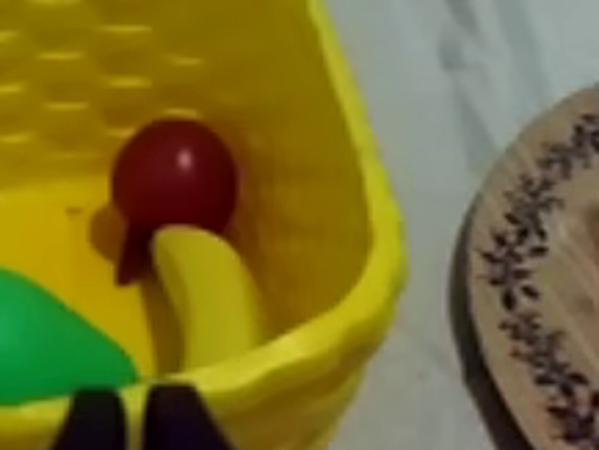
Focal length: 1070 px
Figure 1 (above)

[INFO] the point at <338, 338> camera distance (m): 0.230
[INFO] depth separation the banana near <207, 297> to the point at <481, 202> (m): 0.057
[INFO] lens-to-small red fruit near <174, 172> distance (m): 0.391
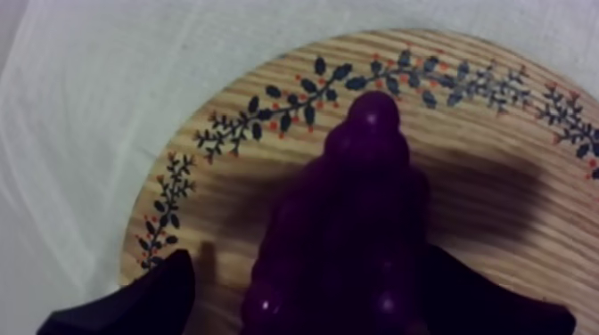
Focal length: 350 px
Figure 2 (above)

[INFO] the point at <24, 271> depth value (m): 0.252
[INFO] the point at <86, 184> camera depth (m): 0.212
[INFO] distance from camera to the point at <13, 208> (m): 0.251
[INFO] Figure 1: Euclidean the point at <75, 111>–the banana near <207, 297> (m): 0.112
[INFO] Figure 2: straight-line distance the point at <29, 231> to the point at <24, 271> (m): 0.052
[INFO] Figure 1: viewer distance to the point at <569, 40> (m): 0.512
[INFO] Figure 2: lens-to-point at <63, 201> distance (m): 0.222
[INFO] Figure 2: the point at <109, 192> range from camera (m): 0.204
